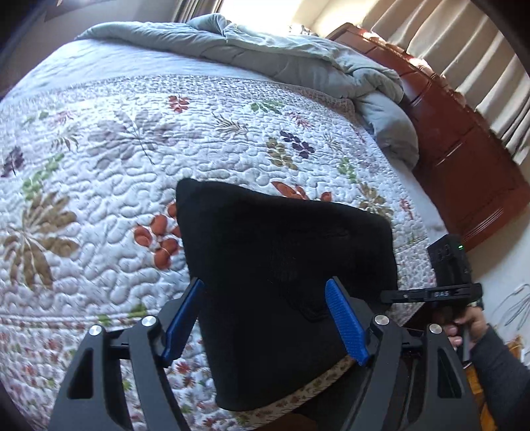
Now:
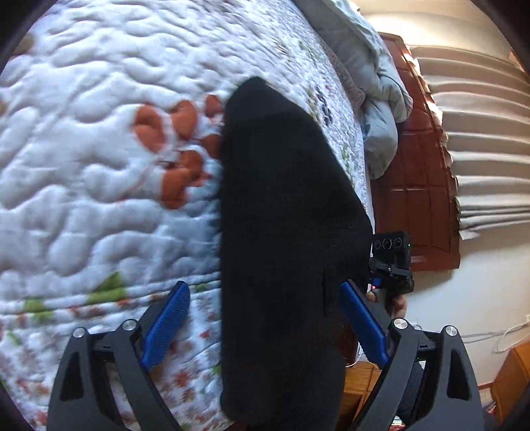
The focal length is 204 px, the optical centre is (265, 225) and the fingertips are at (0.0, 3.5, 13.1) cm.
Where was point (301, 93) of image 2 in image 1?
[256, 153]
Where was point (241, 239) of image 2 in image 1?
[208, 276]
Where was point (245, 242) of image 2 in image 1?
[210, 278]
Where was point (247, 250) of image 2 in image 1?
[212, 282]
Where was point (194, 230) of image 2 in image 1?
[180, 277]
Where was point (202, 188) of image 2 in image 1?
[178, 255]
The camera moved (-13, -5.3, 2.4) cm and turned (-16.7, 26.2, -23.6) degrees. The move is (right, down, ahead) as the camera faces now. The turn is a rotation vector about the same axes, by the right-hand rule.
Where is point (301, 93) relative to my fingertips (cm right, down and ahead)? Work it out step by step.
Same point in image 1: (256, 153)
Lens distortion: significant, but it mostly cancels in the depth
Without the rotation = (256, 153) rotated by (16.7, -26.2, 23.6) degrees = (201, 45)
Disparity in x = 201 − 301 = -100 px
Pixels from centre = 201 − 265 = -64 px
Depth = (focal length × move right − pixels from centre × move ahead) ÷ disparity = (204 × (-13) − (-64) × 2.4) ÷ (-100) = (-2652 − (-153.6)) ÷ (-100) = -2498.4 ÷ (-100) = 25.0 cm
Right of the camera ≈ 5.4 cm
Down from the camera ≈ -19.2 cm
From the fingertips = (right, down, depth) − fingertips = (5.4, -19.2, 25.0) − (0.0, 3.5, 13.1) = (5.4, -22.7, 11.9) cm
Between the fingers? no
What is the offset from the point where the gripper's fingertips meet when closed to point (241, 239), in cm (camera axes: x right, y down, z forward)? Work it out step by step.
Same point in image 1: (208, 276)
Lens distortion: small
Without the rotation = (208, 276) rotated by (16.7, -26.2, 23.6) degrees = (78, 164)
Disparity in x = 78 − 241 = -163 px
Pixels from centre = 78 − 265 = -187 px
Depth = (focal length × move right − pixels from centre × move ahead) ÷ disparity = (204 × (-13) − (-187) × 2.4) ÷ (-163) = (-2652 − (-448.8)) ÷ (-163) = -2203.2 ÷ (-163) = 13.5 cm
Right of the camera = (x − centre x) × depth ÷ focal length = (241 − 265) × 13.5 ÷ 204 = -1.6 cm
Down from the camera = (y − centre y) × depth ÷ focal length = (239 − 225) × 13.5 ÷ 204 = 0.9 cm
From the fingertips = (right, down, depth) − fingertips = (-1.6, 0.9, 13.5) − (0.0, 3.5, 13.1) = (-1.6, -2.6, 0.4) cm
Between the fingers? no
